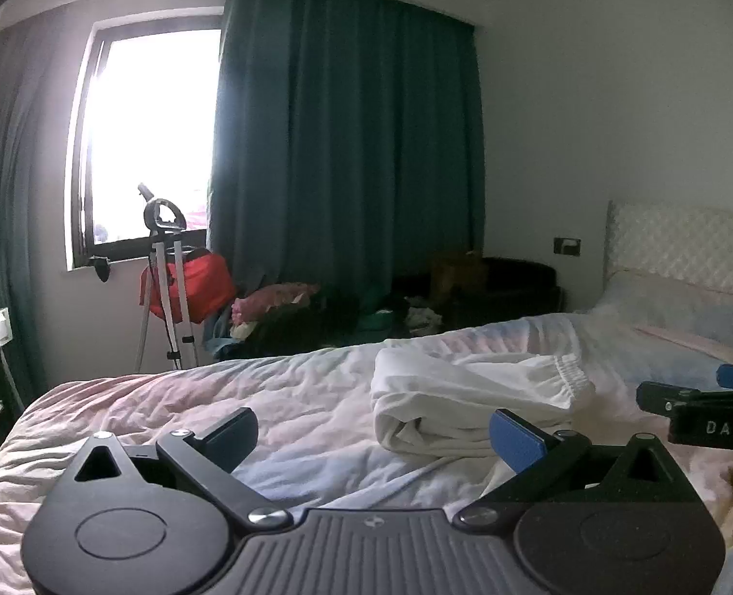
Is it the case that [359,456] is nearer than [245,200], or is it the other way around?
[359,456]

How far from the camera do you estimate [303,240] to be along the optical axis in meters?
1.766

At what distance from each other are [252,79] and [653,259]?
198.3cm

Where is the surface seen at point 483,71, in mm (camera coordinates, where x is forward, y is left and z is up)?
(1883, -718, 1447)

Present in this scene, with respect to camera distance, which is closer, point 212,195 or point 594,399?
point 594,399

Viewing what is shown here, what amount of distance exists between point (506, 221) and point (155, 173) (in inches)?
77.01

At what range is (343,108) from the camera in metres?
1.727

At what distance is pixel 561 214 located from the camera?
62.08 inches

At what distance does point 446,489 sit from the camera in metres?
0.387

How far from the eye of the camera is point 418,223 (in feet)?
6.433

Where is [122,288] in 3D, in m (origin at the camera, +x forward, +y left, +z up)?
(1.542, 1.237, 0.070)

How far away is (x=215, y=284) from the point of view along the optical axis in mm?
1415

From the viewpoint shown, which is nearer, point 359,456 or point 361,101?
point 359,456

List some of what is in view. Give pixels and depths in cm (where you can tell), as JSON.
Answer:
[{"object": "tripod", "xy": [164, 278], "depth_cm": 114.7}, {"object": "white padded headboard", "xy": [686, 245]}, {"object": "elastic waistband", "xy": [574, 376], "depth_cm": 48.3}, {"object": "red bag", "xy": [198, 283], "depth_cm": 137.6}]

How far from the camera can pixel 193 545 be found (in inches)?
1.81

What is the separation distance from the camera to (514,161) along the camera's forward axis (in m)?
1.807

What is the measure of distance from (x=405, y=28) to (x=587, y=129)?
1208mm

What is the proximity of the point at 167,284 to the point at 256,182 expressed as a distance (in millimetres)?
722
